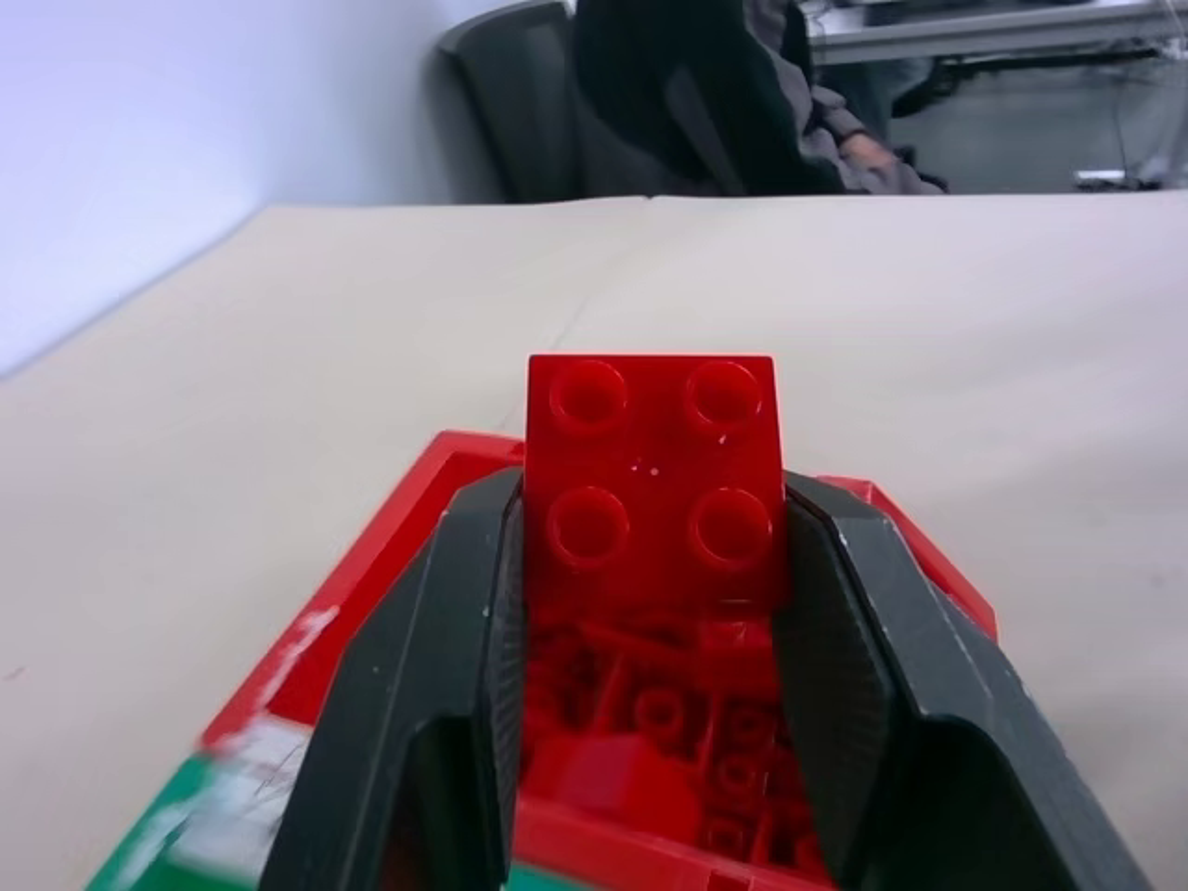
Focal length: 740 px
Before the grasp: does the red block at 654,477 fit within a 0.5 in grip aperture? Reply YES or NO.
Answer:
NO
